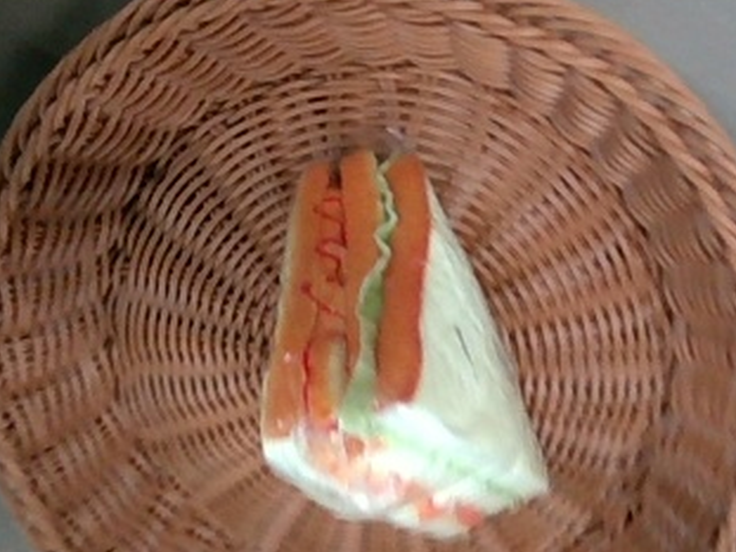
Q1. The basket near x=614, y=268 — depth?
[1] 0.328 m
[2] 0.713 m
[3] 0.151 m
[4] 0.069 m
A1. [1] 0.328 m

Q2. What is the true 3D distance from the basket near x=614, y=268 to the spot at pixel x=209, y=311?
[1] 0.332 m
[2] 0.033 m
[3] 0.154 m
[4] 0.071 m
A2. [3] 0.154 m

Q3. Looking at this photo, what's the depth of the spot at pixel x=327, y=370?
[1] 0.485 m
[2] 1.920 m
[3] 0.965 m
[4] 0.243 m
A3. [4] 0.243 m

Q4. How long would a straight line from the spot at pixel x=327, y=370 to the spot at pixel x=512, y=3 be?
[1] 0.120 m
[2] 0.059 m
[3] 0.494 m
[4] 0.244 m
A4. [1] 0.120 m

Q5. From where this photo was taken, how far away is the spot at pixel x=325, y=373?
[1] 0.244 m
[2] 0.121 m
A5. [1] 0.244 m

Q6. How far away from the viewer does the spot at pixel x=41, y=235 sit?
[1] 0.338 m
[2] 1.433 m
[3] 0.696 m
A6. [1] 0.338 m

